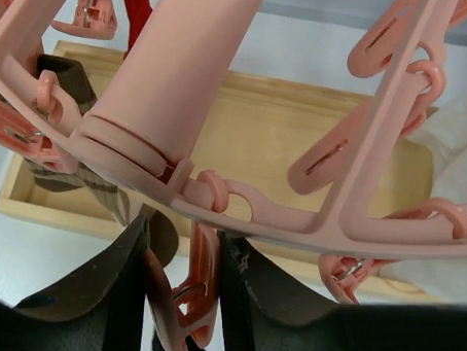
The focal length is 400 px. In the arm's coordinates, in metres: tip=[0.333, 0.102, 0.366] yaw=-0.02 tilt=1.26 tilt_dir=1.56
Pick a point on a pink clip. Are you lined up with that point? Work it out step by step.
Pink clip: at (191, 292)
Going straight down, the gripper lands at: (183, 221)
Gap right in the picture ≈ 0.004 m
Gap up in the picture ≈ -0.026 m
Picture right, in the arm's axes = (cos(yaw), sin(yaw)) = (cos(-0.02), sin(-0.02)) = (1.000, -0.020)
Picture up, in the arm's axes = (-sin(yaw), cos(yaw)) = (0.020, 1.000)
Move = gap right · picture right + gap up · picture up = 0.004 · (1.000, -0.020) + (-0.026) · (0.020, 1.000) = (0.003, -0.026) m
Target = tip + move = (0.333, 0.102) + (0.003, -0.026) = (0.336, 0.076) m
Length of the move = √(0.003² + (-0.026)²) = 0.026 m
Lined up (within 0.02 m)? 0.026 ≥ 0.02, so no
